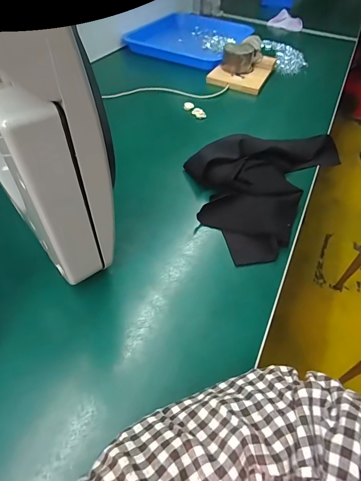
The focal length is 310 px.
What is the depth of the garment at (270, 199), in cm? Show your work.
Endpoints: (183, 164), (339, 164)
True size ~ 25.4 cm
Apparent size = 339 - 183 = 156 px
Distance from the camera = focal length * true size / apparent size = 310 * 25.4 / 156 = 50.5 cm
